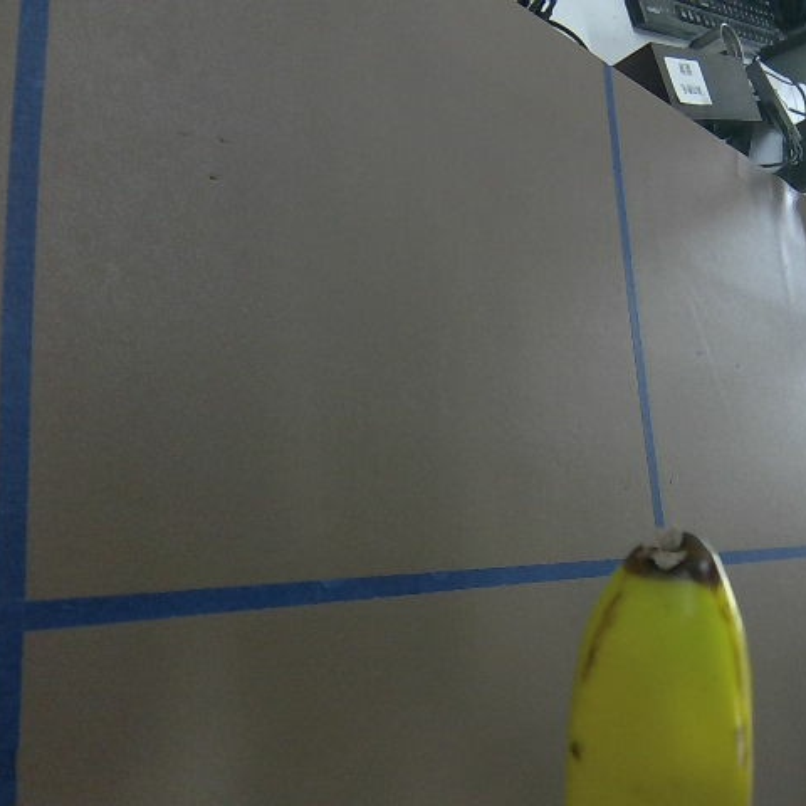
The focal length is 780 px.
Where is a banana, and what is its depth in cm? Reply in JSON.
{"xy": [662, 734], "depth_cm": 13.1}
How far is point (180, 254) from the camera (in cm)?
33.1
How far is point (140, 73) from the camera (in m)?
0.334
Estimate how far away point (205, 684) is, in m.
0.302
